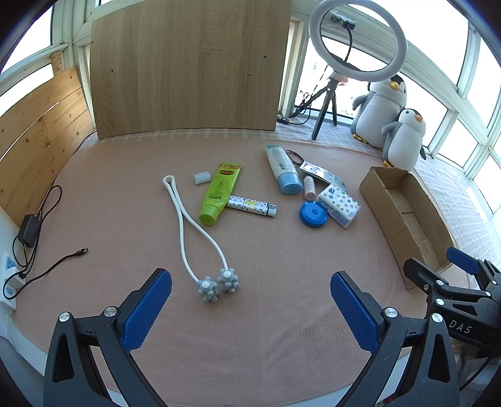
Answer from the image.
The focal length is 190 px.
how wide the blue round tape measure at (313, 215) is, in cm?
4.8 cm
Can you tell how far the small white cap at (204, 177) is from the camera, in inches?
13.5 in
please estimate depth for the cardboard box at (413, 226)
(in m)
0.335 m
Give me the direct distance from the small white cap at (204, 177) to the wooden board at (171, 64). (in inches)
12.8 in
